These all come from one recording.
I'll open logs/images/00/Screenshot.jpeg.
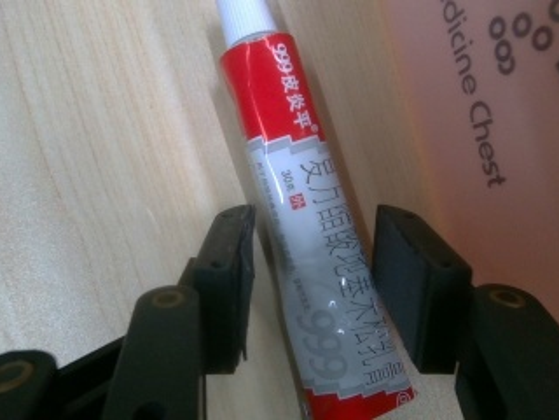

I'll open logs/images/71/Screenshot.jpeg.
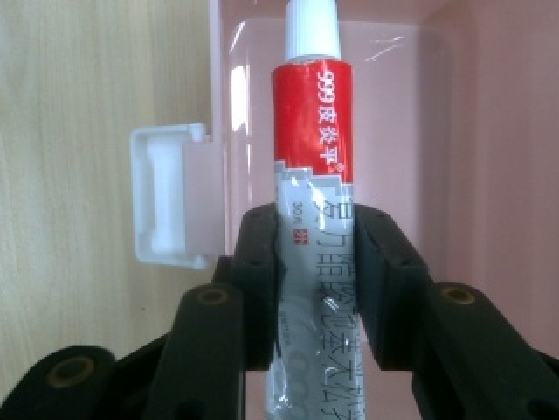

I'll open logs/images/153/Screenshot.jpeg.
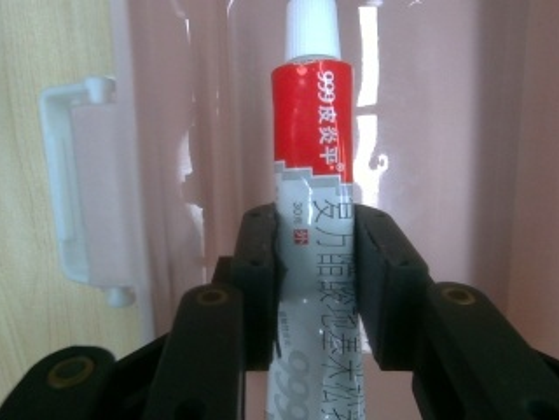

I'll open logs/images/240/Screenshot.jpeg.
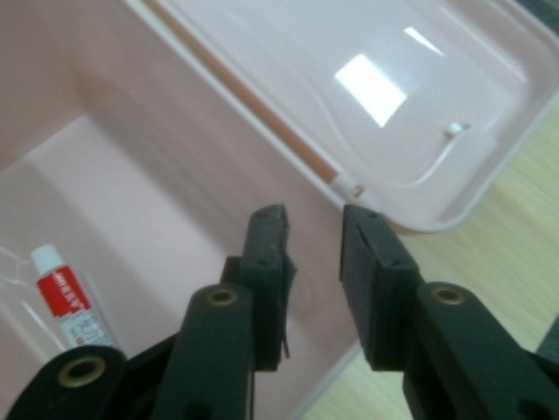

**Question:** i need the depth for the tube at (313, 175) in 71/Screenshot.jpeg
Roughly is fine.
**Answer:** Estimated at 8 cm.

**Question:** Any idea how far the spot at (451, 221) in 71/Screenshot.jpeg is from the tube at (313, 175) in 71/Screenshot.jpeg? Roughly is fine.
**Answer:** ~21 cm

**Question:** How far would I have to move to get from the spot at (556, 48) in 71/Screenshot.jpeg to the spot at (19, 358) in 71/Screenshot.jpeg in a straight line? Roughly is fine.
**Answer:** Approximately 33 cm.

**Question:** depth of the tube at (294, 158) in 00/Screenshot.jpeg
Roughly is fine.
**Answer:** Close to 10 cm.

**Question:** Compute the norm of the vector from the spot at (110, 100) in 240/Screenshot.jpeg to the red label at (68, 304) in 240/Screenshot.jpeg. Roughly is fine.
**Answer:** Somewhere around 14 cm.

